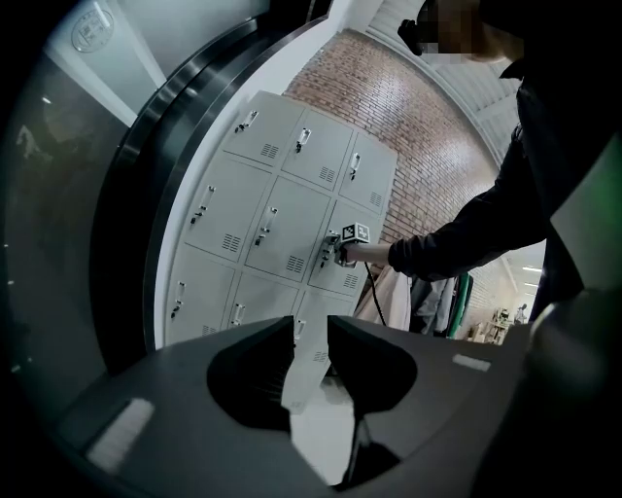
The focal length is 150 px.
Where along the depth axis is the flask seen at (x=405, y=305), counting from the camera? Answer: Can't see any flask
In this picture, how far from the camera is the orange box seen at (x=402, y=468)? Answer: Not visible
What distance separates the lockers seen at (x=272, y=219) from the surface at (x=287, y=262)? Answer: ~19.6 cm
